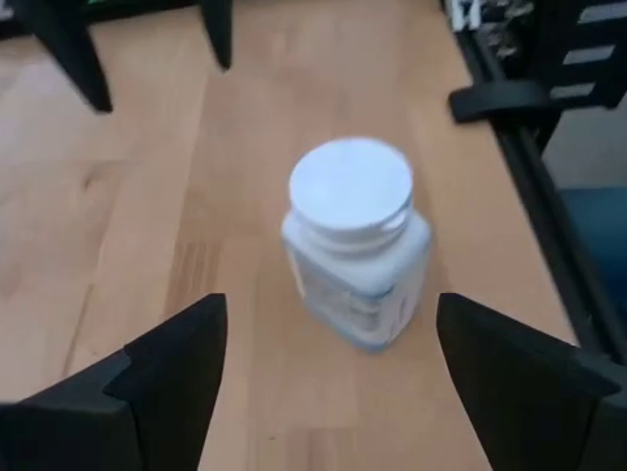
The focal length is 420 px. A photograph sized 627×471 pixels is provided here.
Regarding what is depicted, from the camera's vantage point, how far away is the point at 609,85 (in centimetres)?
46.9

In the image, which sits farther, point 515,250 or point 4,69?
point 4,69

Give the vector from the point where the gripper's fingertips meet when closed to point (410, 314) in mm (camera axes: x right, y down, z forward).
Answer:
(37, 14, 75)

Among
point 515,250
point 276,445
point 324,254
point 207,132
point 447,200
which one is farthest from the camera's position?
point 207,132

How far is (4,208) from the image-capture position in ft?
0.88

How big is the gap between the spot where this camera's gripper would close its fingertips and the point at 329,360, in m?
0.08

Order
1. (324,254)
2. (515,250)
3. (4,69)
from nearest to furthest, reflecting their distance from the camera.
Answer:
(324,254) < (515,250) < (4,69)

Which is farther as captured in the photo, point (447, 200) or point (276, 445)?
point (447, 200)

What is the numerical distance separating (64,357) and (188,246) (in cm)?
8.2

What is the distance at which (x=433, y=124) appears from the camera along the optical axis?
26.1 cm

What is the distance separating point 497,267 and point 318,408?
104 millimetres

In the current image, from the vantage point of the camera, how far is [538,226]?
211 mm

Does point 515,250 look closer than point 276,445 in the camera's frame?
No

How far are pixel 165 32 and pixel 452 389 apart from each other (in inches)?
14.65

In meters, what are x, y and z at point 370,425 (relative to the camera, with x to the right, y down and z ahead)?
(0.022, 0.075, 0.167)

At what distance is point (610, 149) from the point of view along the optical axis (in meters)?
1.02

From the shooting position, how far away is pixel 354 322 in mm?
167

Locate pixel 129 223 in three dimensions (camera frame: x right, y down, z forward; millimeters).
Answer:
(-110, -7, 247)

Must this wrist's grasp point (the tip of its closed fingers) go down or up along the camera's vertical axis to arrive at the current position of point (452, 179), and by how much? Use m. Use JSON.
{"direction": "up", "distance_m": 0.051}

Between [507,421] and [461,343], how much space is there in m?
0.02

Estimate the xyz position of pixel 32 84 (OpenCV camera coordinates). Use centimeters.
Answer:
(-24.7, -13.2, 35.7)

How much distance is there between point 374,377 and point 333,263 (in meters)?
0.07

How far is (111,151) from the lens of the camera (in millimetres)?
289

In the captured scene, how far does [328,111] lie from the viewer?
28.1 cm

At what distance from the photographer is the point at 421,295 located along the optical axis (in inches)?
7.75

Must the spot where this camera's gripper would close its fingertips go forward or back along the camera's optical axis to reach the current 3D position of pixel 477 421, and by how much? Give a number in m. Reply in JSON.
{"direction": "back", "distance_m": 0.021}

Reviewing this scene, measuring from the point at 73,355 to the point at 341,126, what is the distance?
0.20 meters
